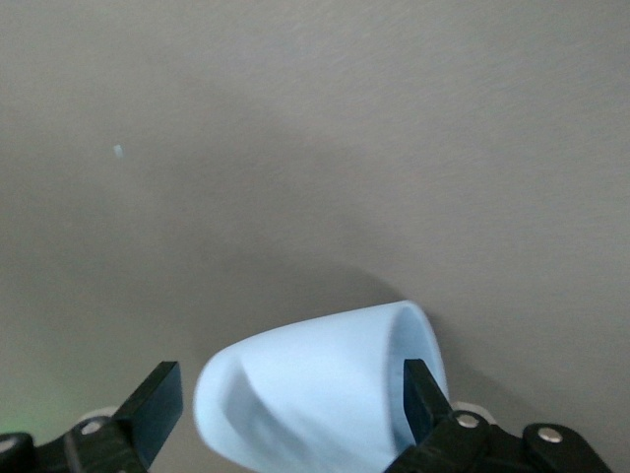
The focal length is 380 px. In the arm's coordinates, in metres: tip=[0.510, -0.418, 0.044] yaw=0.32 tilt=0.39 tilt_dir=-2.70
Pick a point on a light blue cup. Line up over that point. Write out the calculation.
Light blue cup: at (302, 396)
Spot straight below the gripper: (294, 385)
Gap right in the picture ≈ 0.011 m
Gap up in the picture ≈ 0.006 m (measured parallel to the ground, though from here the point appears below the landing spot)
Picture right, in the arm's axes = (cos(yaw), sin(yaw)) = (cos(0.32), sin(0.32)) = (0.949, 0.315)
Picture up, in the arm's axes = (-sin(yaw), cos(yaw)) = (-0.315, 0.949)
Move = gap right × picture right + gap up × picture up = 0.011 × (0.949, 0.315) + 0.006 × (-0.315, 0.949) = (0.009, 0.009) m
Goal = tip + move = (0.510, -0.418) + (0.009, 0.009) = (0.519, -0.409) m
Distance to move = √(0.009² + 0.009²) = 0.013 m
Lined up before the move (within 0.02 m)? 0.013 < 0.02, so yes
